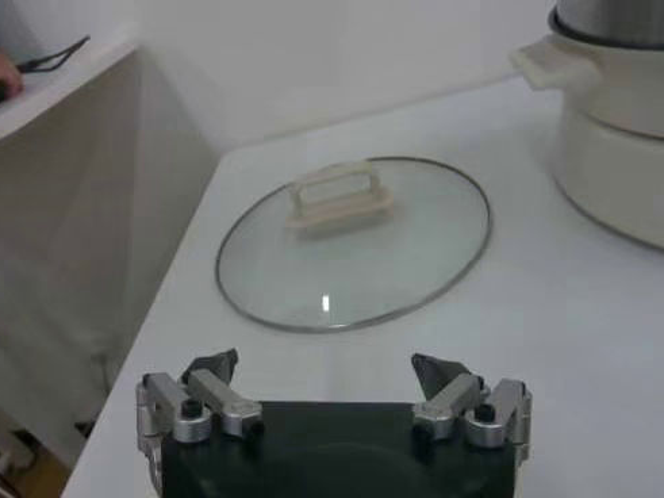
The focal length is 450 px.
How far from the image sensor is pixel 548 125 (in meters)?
0.520

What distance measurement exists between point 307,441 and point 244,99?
0.633 m

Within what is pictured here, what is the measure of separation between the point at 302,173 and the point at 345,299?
26.6cm

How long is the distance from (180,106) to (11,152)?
328 mm

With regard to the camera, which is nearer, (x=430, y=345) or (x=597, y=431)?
(x=597, y=431)

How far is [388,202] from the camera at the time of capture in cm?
42.7

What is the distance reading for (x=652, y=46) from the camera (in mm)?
262

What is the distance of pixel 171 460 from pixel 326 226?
13.59 inches

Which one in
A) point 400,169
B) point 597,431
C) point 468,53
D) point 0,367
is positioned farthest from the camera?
point 0,367

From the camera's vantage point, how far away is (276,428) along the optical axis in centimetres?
14.4

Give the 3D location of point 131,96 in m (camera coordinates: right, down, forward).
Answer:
(-0.316, -0.240, 0.684)

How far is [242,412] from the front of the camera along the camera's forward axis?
0.470 ft

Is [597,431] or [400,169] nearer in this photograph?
[597,431]

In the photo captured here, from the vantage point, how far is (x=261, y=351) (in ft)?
1.160

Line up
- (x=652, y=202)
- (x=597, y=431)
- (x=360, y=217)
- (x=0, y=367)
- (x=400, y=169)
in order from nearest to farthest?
(x=597, y=431) → (x=652, y=202) → (x=360, y=217) → (x=400, y=169) → (x=0, y=367)

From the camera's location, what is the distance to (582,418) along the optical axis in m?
0.254

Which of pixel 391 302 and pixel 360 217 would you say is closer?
pixel 391 302

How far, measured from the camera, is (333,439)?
0.139 metres

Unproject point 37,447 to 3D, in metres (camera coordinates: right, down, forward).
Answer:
(-0.910, 0.611, 1.311)

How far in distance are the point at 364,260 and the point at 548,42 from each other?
22.5 centimetres

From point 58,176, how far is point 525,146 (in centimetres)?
75.4

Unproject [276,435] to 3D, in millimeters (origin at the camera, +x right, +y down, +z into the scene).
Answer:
(-18, 59, 140)

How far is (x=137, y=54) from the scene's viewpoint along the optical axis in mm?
647
